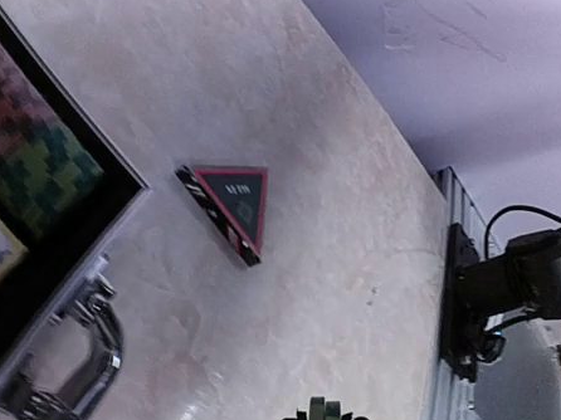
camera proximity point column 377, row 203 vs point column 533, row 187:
point column 377, row 203
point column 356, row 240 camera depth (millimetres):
351
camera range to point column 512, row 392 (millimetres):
489
